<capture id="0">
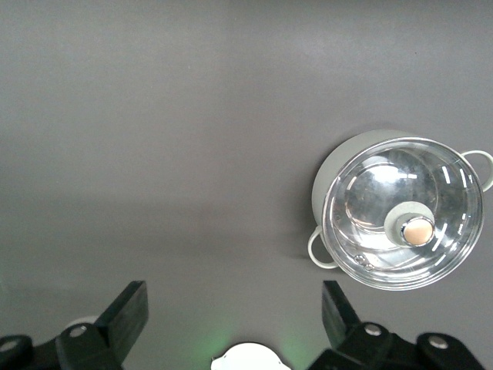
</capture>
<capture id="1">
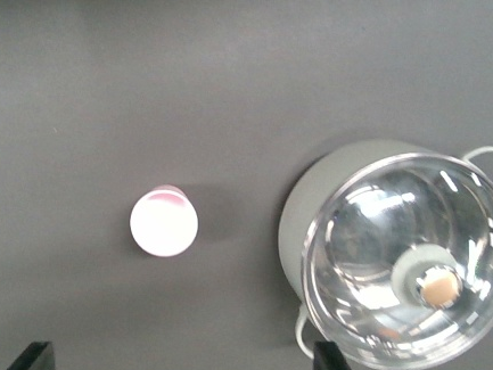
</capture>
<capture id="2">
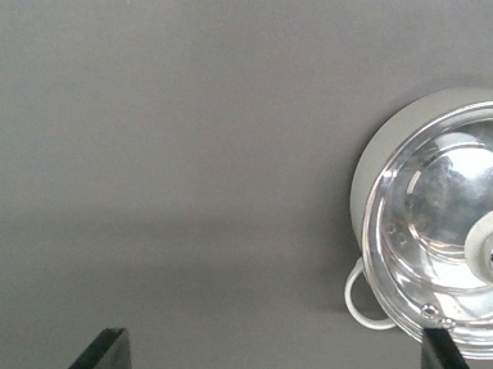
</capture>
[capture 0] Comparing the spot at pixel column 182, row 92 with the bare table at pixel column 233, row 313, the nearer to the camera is the spot at pixel column 182, row 92.
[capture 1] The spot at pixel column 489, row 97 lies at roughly 60.9 centimetres from the camera.
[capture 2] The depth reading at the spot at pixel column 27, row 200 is 62.1 centimetres.
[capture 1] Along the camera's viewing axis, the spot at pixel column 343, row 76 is 57.7 centimetres out.
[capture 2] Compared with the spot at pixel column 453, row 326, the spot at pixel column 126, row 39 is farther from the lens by 10.6 centimetres.
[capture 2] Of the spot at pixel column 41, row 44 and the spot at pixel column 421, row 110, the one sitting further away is the spot at pixel column 41, row 44.
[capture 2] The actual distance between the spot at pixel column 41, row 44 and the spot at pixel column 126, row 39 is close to 9.6 centimetres.
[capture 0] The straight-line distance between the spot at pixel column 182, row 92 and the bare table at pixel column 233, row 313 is 48.3 centimetres.
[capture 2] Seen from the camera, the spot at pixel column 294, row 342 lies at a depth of 62.6 centimetres.
